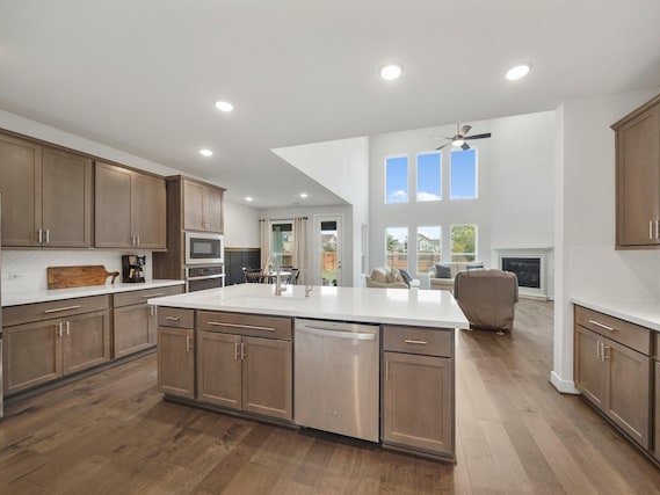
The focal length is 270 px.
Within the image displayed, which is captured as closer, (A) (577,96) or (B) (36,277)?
(A) (577,96)

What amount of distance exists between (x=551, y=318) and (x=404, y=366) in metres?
4.96

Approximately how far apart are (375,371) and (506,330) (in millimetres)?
3512

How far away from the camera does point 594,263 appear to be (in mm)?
2205

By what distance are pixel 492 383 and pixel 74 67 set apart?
422 cm

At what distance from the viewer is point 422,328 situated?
1601mm

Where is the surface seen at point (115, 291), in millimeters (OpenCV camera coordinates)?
(-2293, 474, 3039)

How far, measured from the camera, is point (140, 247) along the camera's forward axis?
11.8 ft

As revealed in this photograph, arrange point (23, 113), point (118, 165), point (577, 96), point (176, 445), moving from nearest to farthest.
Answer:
1. point (176, 445)
2. point (577, 96)
3. point (23, 113)
4. point (118, 165)

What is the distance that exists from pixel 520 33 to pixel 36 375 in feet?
14.6

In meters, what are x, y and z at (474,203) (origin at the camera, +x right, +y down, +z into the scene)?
(4.67, -1.41, 8.43)

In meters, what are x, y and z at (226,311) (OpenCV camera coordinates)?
(-0.76, 0.48, 2.06)

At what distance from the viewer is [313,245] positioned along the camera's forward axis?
7534 mm

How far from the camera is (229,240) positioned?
6.73 meters

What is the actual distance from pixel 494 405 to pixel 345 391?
138cm

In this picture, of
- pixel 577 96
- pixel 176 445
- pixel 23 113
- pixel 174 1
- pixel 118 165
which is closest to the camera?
pixel 174 1

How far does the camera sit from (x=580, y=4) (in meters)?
1.33

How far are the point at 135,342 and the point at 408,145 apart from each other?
30.1 ft

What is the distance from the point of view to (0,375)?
2147mm

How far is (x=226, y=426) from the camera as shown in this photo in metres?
2.02

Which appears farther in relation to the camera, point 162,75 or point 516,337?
point 516,337

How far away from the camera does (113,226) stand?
333 centimetres

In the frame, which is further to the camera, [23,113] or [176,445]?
[23,113]
